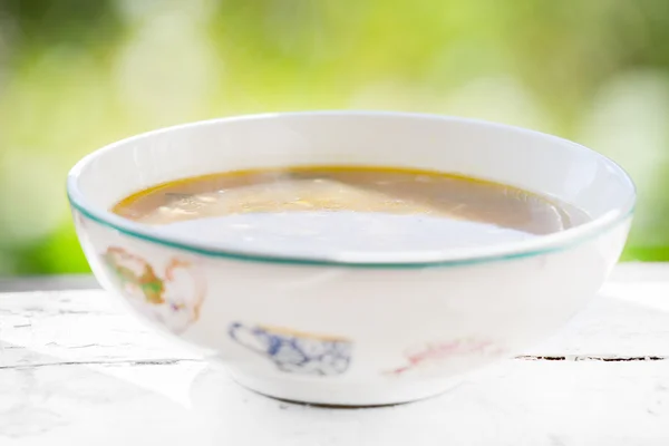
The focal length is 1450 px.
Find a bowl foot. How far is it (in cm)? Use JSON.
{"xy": [343, 389], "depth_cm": 40.8}
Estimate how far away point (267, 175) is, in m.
0.513
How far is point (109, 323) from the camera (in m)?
0.515
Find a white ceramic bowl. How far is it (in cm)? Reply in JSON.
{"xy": [354, 294], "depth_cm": 36.1}
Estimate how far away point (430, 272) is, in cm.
36.0
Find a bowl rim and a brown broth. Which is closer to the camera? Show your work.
Bowl rim: pixel (357, 262), depth ~ 35.6 cm
Brown broth: pixel (354, 203), depth ~ 48.3 cm
Compare the depths: 35.6 < 48.3
Closer: bowl rim
